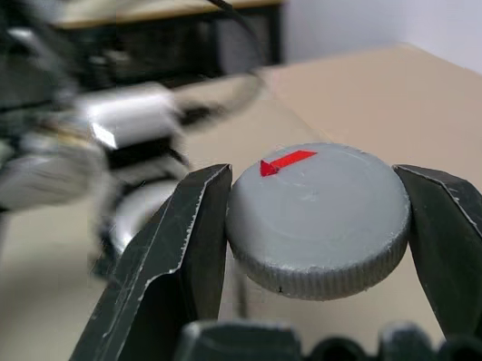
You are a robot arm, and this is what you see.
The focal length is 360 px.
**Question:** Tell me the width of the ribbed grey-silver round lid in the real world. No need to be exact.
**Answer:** 45 mm

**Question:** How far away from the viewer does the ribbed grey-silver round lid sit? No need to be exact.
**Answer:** 83 mm

